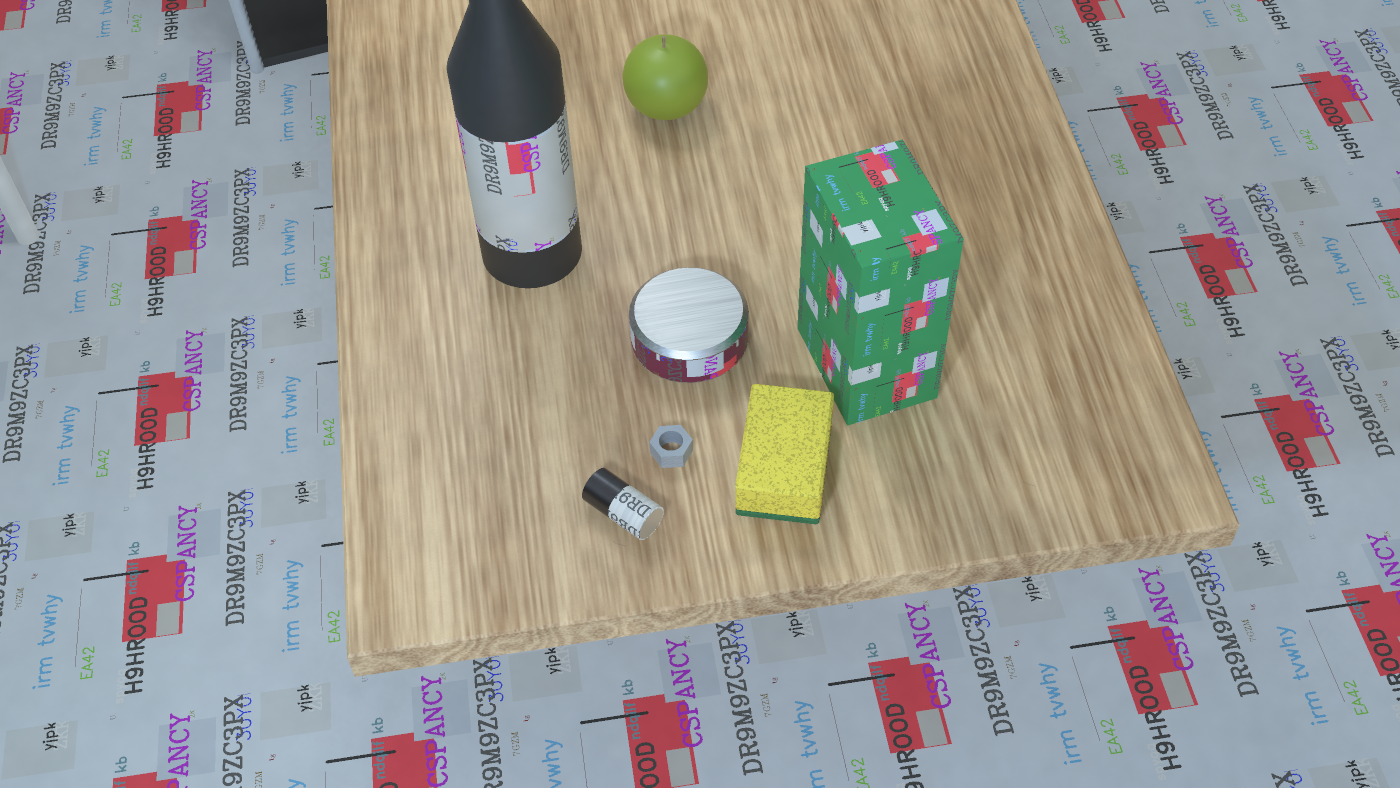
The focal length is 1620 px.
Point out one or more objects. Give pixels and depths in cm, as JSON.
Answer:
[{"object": "nut", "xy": [668, 437], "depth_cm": 111.1}, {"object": "battery", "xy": [622, 503], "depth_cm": 105.7}]

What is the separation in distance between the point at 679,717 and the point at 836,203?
0.798 metres

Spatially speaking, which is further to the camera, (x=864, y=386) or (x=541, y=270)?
(x=541, y=270)

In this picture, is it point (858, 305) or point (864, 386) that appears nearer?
point (858, 305)

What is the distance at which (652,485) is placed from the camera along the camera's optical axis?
1.095m

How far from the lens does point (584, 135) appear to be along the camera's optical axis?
51.13 inches

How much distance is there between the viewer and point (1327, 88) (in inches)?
87.04

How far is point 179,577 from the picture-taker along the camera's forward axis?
5.836 ft

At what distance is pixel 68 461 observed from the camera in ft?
6.151

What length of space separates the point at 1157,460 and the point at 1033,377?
0.104 meters

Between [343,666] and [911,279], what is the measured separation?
933 millimetres

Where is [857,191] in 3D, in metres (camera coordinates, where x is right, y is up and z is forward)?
(0.100, 0.129, 1.026)

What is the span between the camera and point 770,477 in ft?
3.463

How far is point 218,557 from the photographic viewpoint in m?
1.793

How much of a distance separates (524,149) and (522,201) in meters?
0.049

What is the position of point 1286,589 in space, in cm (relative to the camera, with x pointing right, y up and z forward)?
(63.3, -21.1, 174.5)

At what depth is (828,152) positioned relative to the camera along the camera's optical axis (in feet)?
4.207

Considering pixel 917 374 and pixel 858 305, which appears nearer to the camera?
pixel 858 305
